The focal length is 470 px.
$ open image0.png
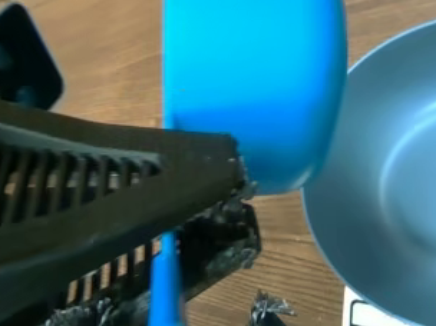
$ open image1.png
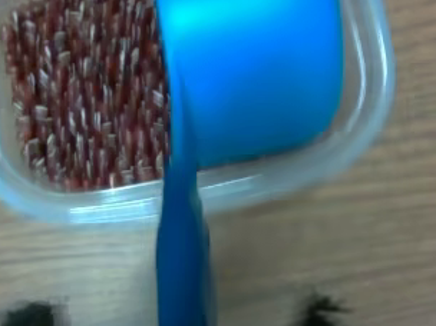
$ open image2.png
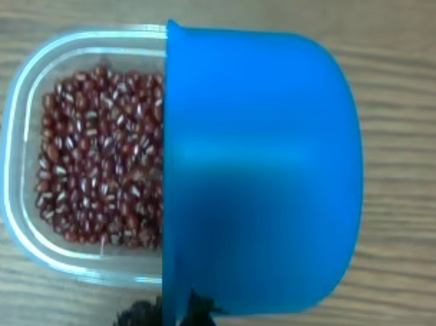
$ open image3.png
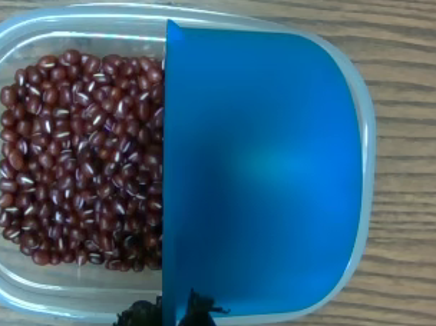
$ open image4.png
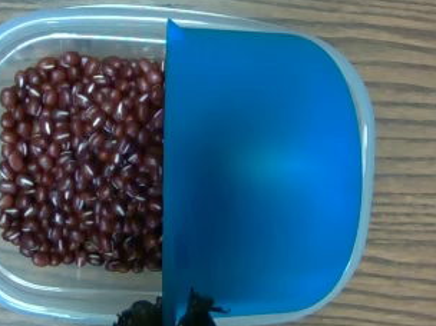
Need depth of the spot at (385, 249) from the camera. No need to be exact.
27 centimeters
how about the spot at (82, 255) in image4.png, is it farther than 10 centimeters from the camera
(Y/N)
Y
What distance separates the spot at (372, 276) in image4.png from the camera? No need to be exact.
27 centimeters
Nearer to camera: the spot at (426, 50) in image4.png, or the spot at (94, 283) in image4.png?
the spot at (94, 283) in image4.png
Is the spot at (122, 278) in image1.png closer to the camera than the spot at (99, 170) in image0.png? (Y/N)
N
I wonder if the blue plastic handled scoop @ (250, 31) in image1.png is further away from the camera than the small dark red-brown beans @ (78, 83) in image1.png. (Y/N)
N
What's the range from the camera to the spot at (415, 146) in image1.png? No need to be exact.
25 centimeters
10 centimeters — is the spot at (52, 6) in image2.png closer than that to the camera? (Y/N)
N
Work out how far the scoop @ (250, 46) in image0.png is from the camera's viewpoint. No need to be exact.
11 centimeters
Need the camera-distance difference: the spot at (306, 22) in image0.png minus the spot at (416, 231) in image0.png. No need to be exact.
-20 centimeters
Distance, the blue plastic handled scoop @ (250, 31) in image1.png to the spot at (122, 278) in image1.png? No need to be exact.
15 centimeters
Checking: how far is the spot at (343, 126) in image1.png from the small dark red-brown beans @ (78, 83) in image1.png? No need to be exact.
11 centimeters
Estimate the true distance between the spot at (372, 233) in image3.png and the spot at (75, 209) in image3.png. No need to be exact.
16 centimeters
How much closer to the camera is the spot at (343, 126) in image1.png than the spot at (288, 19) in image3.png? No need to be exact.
8 centimeters
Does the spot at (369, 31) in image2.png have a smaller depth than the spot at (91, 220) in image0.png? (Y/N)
N
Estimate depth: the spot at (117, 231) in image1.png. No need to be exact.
23 centimeters
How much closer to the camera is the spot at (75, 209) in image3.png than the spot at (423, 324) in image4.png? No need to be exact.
8 centimeters
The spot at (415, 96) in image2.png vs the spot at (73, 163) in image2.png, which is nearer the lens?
the spot at (73, 163) in image2.png
